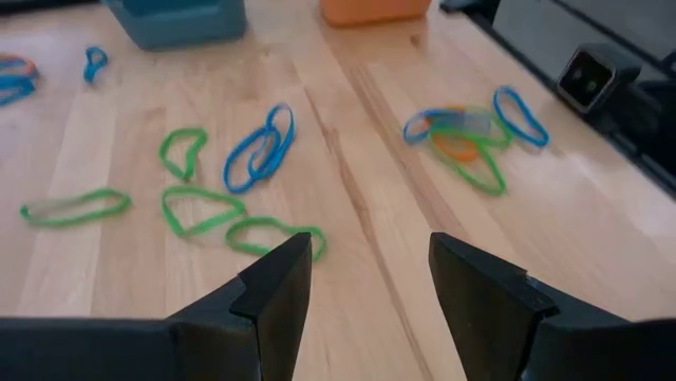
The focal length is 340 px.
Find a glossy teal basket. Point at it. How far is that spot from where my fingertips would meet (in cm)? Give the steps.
Where the fingertips would meet: at (372, 253), depth ≈ 11.0 cm
Glossy teal basket: at (165, 24), depth ≈ 38.5 cm
Ahead = object depth - fingertip depth = 38.5 - 11.0 = 27.5 cm
Right of the fingertips ≈ -21.0 cm
Down from the fingertips ≈ -21.1 cm
Straight-line distance = sqrt(ahead^2 + right^2 + down^2) = sqrt(27.5^2 + (-21.0)^2 + (-21.1)^2) = 40.5 cm
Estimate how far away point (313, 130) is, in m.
0.315
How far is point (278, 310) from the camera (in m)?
0.069
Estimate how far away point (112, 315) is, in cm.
21.6
